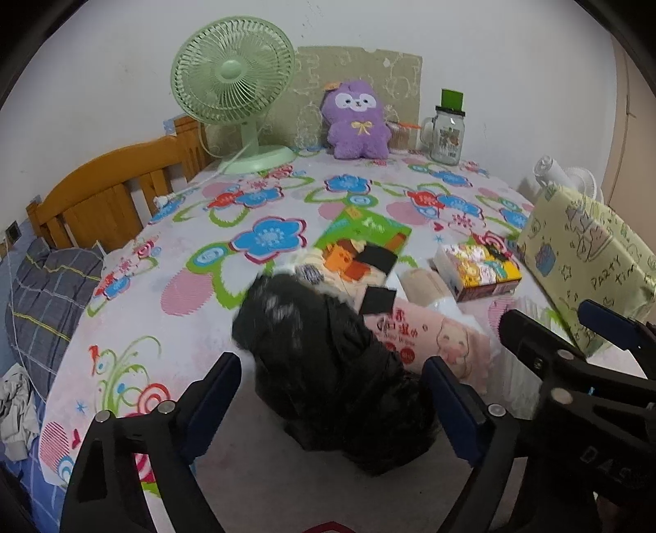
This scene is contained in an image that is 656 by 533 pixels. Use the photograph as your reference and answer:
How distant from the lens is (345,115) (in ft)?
1.46

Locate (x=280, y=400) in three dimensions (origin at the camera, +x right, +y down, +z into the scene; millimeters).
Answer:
(-20, 45, 91)

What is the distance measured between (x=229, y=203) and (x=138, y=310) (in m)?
0.20

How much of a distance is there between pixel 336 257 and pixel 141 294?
199 millimetres

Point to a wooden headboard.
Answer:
[111, 197]

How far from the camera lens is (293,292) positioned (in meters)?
0.10

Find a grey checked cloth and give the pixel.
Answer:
(44, 299)

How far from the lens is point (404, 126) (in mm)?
472

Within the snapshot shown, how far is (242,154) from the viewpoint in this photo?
1.504 feet

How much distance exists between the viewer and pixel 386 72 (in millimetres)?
453

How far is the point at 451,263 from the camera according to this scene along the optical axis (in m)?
0.19

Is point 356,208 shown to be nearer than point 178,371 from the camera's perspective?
No

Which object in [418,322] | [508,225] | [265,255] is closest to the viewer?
[418,322]

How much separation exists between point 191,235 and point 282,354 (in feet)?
0.85

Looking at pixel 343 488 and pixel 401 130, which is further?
pixel 401 130

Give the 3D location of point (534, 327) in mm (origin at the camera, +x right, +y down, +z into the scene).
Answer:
(89, 18, 83)

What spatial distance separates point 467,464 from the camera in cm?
10.1

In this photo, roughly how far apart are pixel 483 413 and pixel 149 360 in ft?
0.68

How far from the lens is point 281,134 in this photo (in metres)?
0.55
